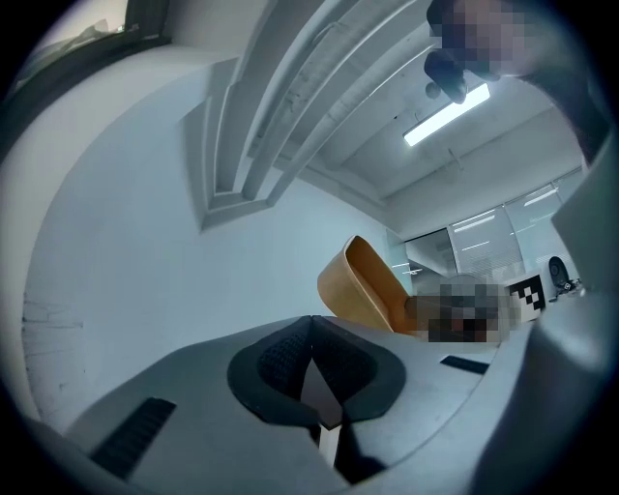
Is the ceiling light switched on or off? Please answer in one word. On
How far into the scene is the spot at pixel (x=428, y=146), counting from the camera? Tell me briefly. It's 1.92 m away.
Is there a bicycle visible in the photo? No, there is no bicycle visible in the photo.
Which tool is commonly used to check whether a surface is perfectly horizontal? A spirit level
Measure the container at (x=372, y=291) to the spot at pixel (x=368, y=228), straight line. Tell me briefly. That's roughly 2.24 m.
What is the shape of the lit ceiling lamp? A long, narrow rectangle
